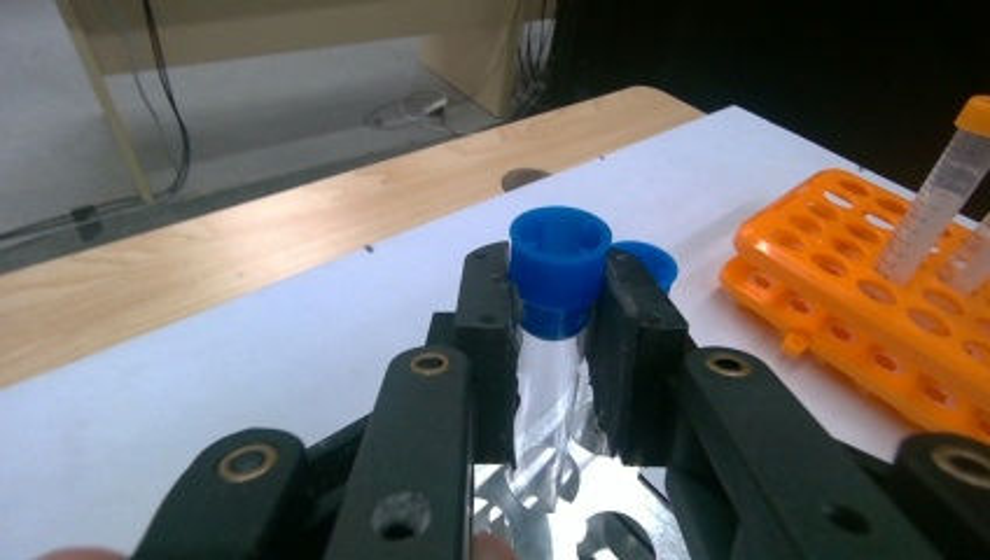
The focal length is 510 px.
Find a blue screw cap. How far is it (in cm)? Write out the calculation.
Location: (559, 306)
Edge pixels: (560, 206), (560, 339)
Span in the image = 339 - 206 = 133 px
Physical span ≈ 2.7 cm
Distance from the camera = focal length * physical span / span in the image = 510 * 2.7 / 133 = 10.4 cm
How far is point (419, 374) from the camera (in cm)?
7.0
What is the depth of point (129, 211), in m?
1.301
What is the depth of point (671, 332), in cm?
7.8
